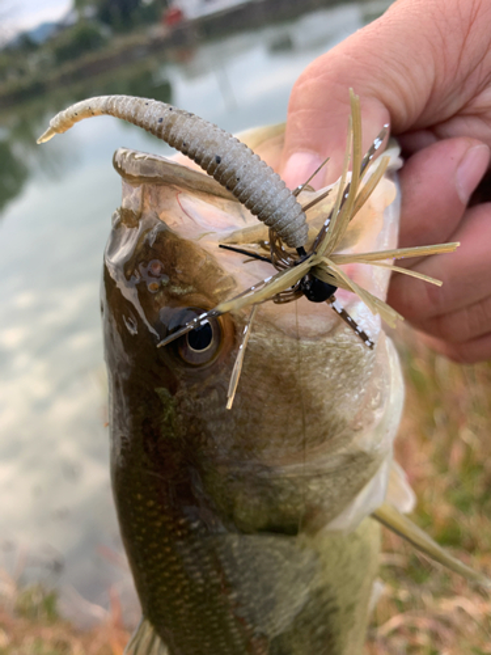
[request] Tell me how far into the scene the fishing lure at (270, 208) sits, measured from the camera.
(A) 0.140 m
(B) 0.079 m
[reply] A
